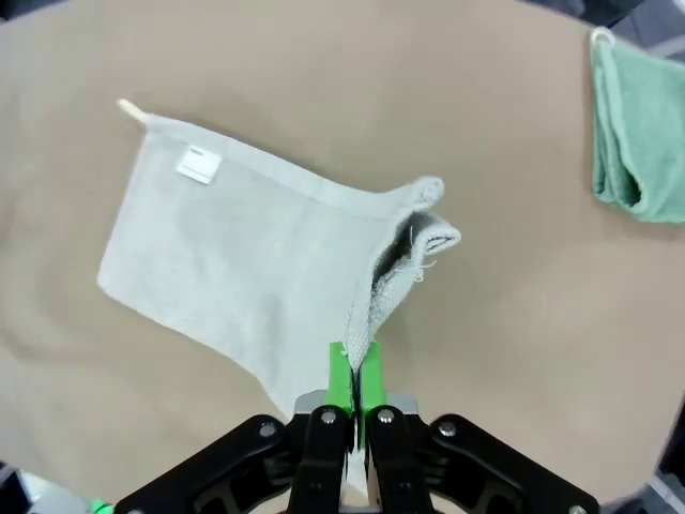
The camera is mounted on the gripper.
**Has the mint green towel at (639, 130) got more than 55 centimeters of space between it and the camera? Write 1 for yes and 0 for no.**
0

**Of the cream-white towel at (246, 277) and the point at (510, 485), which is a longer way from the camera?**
The cream-white towel at (246, 277).

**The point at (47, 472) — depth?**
35.9 centimeters.

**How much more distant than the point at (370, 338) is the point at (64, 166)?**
16.4 centimeters.

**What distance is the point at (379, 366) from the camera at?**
12.9 centimeters.

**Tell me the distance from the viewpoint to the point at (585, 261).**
33.5 centimeters.

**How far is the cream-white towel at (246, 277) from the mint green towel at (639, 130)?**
41.5 centimeters.

